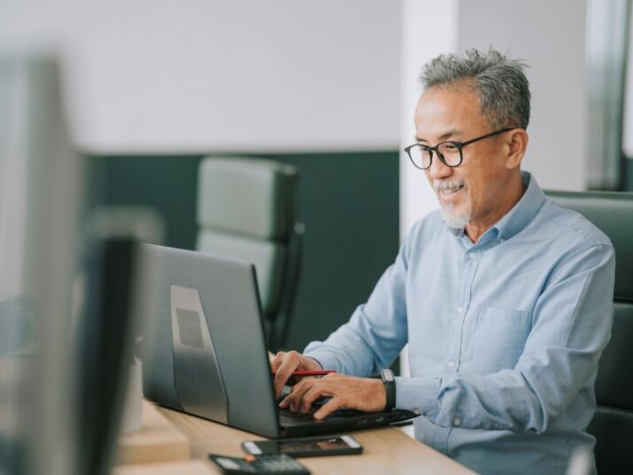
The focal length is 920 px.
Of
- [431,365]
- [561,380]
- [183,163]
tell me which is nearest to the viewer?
[561,380]

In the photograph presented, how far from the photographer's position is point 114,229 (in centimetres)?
52

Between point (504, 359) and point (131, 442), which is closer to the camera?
point (131, 442)

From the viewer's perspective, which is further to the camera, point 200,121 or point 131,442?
point 200,121

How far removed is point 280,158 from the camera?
3.75 metres

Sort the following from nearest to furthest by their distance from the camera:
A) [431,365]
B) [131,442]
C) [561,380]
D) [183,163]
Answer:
[131,442]
[561,380]
[431,365]
[183,163]

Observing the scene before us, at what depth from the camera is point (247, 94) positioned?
147 inches

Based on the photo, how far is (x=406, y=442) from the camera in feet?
4.76

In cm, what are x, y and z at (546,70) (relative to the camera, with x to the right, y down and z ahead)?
(71, -52, 286)

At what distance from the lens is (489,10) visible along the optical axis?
280 centimetres

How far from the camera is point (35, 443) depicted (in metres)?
0.51

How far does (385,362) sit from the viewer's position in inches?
78.9

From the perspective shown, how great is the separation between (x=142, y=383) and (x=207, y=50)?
2.27 meters

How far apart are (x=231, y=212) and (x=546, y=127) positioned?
3.39ft

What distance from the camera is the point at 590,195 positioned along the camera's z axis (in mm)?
1823

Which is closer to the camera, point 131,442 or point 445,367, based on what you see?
point 131,442

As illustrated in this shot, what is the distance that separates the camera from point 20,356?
513 mm

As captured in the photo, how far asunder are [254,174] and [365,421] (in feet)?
3.85

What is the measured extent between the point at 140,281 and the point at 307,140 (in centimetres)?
326

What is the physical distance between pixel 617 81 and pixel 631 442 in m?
1.96

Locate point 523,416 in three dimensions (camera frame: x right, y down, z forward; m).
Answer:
(0.35, 0.30, 1.55)

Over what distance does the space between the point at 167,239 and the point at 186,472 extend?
2.35 metres

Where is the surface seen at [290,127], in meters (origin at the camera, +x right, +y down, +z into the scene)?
(-0.11, -0.45, 3.79)
